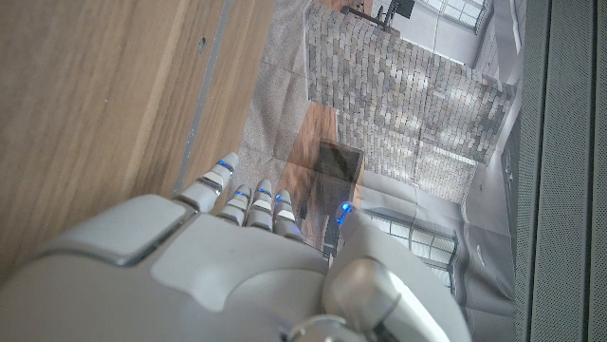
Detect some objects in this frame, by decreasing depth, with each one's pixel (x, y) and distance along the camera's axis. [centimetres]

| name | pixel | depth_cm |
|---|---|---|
| gray perforated panel | [533, 74] | 122.3 |
| printed fabric backdrop | [413, 123] | 61.2 |

